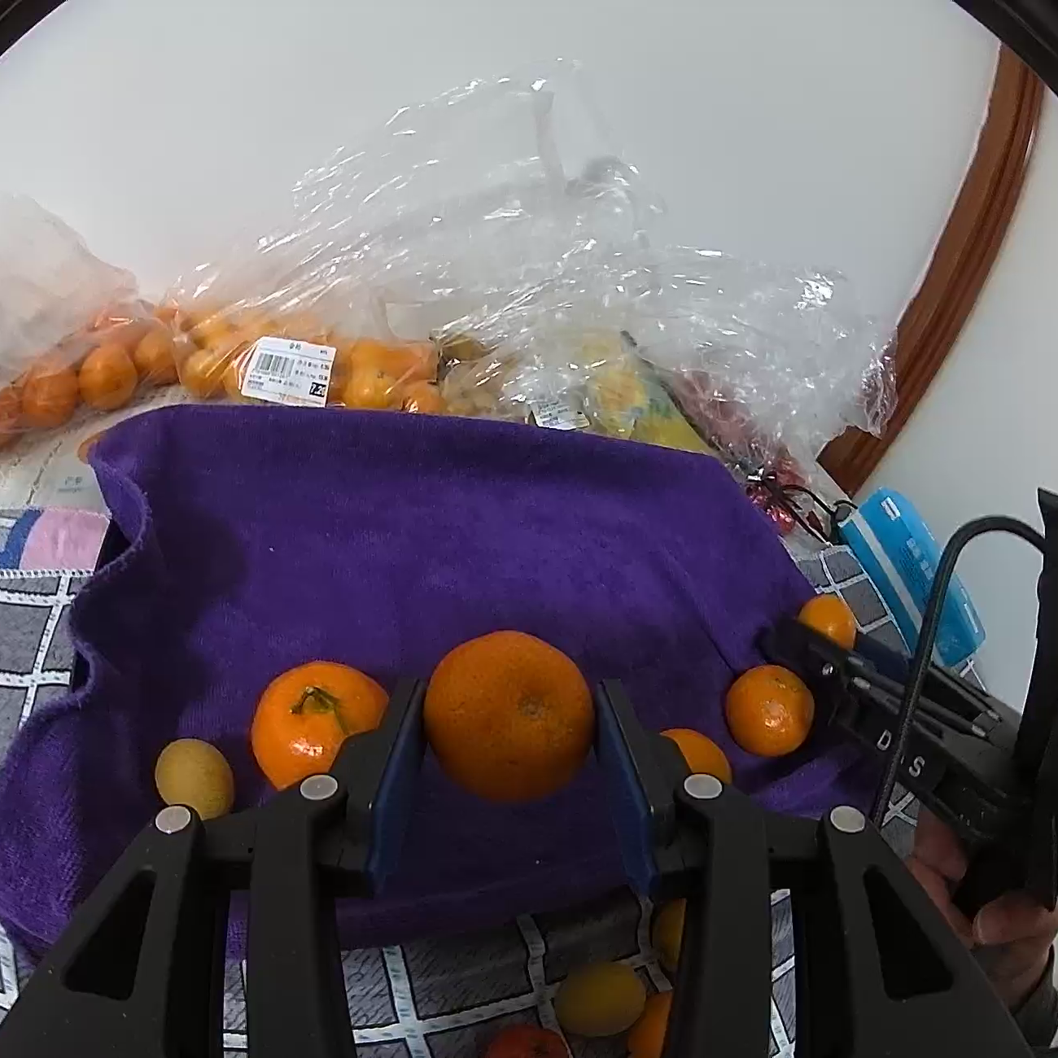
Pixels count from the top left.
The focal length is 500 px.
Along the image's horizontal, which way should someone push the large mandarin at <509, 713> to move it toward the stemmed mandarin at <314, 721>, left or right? left
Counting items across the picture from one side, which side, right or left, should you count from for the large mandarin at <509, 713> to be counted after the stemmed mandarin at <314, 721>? left
